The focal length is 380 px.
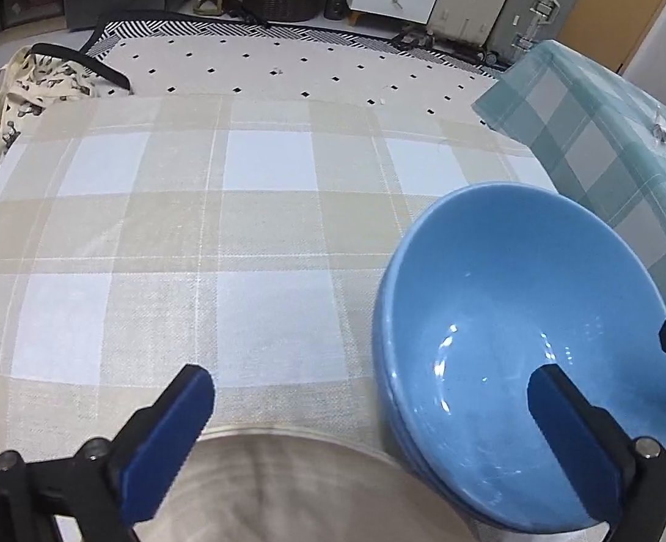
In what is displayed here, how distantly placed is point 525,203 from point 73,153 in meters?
0.361

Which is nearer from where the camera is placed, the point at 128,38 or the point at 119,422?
the point at 119,422

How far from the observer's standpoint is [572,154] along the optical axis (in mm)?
440

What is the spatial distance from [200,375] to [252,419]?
10.7 centimetres

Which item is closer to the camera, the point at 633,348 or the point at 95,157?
the point at 633,348

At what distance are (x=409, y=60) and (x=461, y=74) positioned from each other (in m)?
0.225

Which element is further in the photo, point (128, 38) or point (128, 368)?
point (128, 38)

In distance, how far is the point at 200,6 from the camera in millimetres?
1249

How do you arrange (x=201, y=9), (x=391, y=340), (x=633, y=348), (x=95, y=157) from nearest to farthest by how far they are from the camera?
(x=391, y=340)
(x=633, y=348)
(x=95, y=157)
(x=201, y=9)

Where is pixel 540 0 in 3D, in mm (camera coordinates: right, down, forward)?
(882, -1191, 1137)

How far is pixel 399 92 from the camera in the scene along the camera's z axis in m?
1.086

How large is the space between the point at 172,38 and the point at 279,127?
114.0 centimetres

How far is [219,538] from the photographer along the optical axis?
14.9 centimetres

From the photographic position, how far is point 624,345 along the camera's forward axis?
16.4 centimetres

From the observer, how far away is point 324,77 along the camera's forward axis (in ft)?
3.431

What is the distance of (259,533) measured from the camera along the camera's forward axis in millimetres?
156

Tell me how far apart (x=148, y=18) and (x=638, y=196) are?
1.615 metres

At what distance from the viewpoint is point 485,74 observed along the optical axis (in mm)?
1364

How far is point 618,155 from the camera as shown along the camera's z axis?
0.354 meters

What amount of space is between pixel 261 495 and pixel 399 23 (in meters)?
1.711

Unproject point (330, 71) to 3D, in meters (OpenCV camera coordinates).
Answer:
(-0.019, -0.633, 1.079)

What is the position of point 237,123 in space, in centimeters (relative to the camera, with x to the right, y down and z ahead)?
(-9.0, -13.4, 32.1)

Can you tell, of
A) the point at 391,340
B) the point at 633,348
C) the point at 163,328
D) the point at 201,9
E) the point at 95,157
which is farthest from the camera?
the point at 201,9
